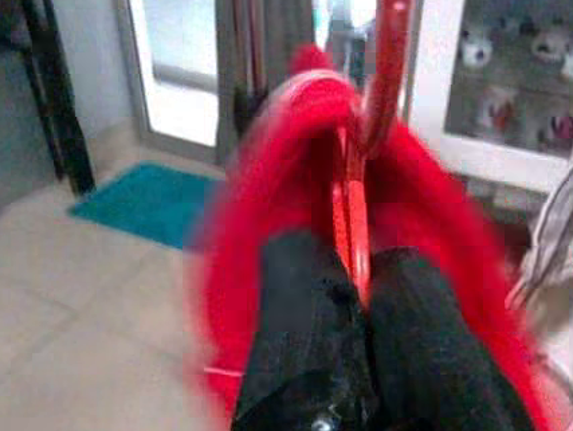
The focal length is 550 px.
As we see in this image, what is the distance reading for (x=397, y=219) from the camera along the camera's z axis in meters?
0.12

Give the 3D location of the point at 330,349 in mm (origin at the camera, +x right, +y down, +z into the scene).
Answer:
(5, 15, 63)

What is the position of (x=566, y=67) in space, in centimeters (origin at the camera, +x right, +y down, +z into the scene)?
(43.1, -22.7, 81.6)

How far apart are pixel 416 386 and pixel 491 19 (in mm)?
864

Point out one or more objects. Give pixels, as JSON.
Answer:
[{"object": "red hanger", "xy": [354, 212]}]

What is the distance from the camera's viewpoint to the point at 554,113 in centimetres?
85.8

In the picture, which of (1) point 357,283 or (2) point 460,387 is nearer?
(2) point 460,387

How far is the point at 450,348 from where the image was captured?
2.54 inches

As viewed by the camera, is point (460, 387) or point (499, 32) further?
point (499, 32)

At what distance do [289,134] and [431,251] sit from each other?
41 millimetres

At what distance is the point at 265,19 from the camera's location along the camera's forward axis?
1.26 m

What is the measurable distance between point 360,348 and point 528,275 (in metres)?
0.33

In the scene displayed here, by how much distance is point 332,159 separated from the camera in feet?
0.35

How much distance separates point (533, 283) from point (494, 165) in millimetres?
595

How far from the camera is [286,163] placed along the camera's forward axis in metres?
0.11

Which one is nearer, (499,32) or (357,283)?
(357,283)

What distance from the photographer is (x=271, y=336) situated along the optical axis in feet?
0.22

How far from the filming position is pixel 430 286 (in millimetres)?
75
